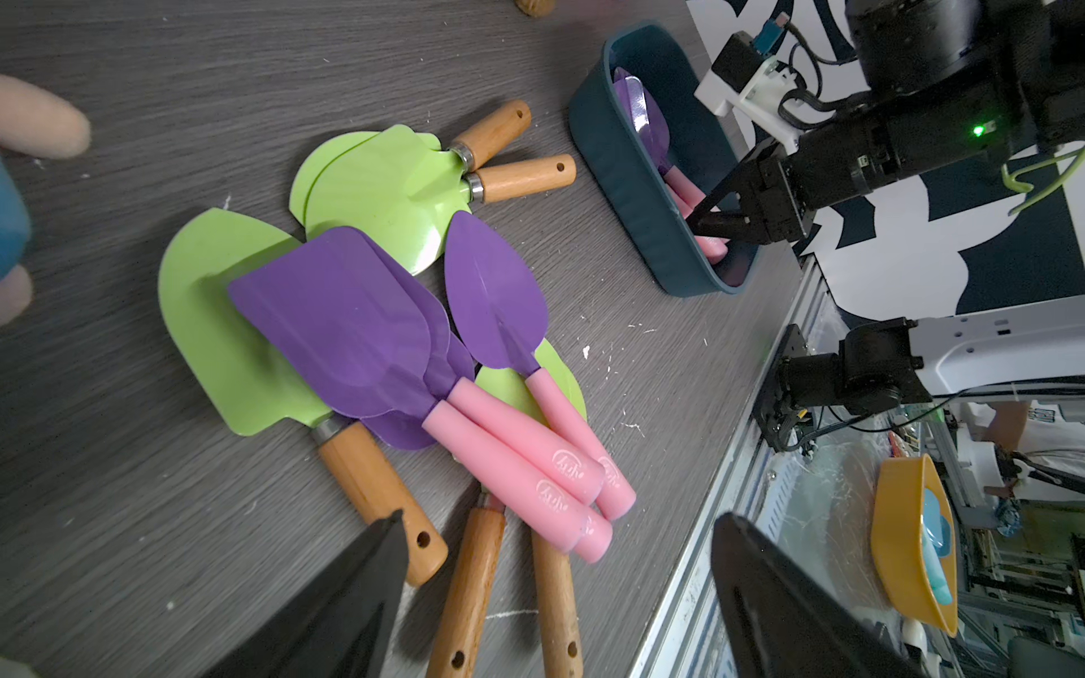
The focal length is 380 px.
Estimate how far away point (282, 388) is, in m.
0.174
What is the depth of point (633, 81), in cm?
36.3
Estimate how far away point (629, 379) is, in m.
0.339
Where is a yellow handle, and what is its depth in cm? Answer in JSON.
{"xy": [363, 472], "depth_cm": 17.8}
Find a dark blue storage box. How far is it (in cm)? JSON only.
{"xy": [642, 50], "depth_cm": 37.1}
